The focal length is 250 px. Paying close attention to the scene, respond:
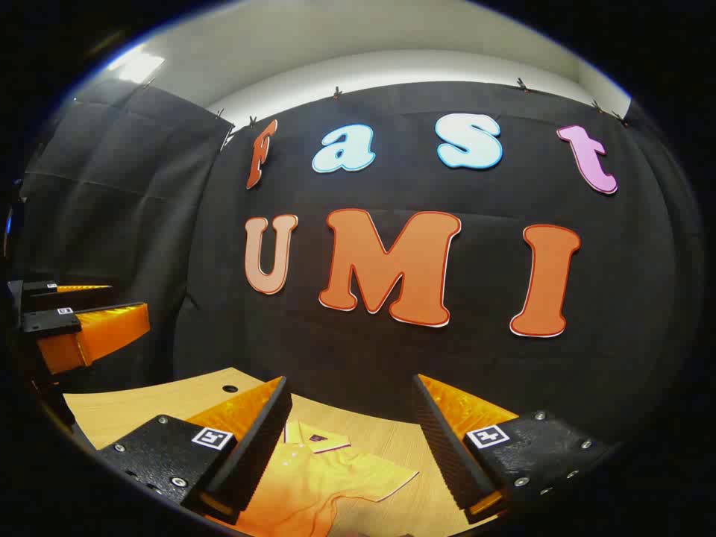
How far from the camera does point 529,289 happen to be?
0.459m

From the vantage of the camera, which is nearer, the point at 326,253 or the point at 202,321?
the point at 326,253

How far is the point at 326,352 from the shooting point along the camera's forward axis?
650 millimetres

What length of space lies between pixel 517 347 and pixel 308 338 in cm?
58.0

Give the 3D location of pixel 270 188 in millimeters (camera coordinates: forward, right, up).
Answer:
(771, -307, 325)

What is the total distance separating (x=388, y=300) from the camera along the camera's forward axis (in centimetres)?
58.8

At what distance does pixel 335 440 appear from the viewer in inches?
16.52

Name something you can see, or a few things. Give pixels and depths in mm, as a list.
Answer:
- table (168, 402): 390 mm

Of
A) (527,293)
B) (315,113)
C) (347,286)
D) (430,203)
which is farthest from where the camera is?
(315,113)

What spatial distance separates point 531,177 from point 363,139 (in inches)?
19.73

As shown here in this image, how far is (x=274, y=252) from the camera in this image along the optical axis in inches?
29.18

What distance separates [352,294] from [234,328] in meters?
0.517

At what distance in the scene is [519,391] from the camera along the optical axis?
445 millimetres

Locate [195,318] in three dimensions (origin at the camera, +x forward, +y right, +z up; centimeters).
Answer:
(79.5, -66.0, -22.9)

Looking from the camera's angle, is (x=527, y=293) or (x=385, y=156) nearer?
(x=527, y=293)

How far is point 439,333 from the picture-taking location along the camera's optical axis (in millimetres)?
538

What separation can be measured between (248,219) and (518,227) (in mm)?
852

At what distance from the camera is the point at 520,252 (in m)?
0.472
